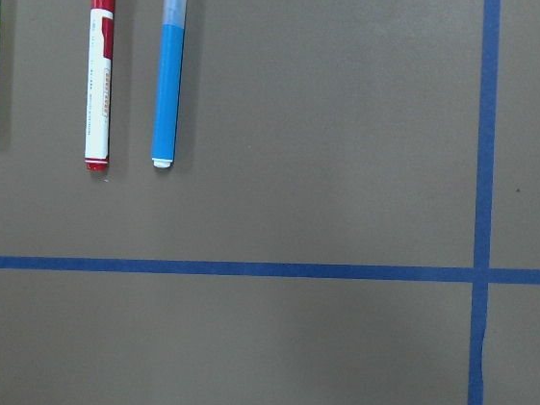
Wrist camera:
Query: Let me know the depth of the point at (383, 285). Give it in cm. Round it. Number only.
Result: 31
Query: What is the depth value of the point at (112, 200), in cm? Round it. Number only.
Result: 34
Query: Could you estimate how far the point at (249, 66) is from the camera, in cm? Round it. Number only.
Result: 31
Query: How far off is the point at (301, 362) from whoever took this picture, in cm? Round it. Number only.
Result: 32
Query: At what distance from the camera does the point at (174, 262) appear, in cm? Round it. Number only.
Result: 33
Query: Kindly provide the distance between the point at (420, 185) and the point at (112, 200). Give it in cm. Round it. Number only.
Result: 22
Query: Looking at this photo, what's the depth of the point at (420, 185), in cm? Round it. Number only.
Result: 30
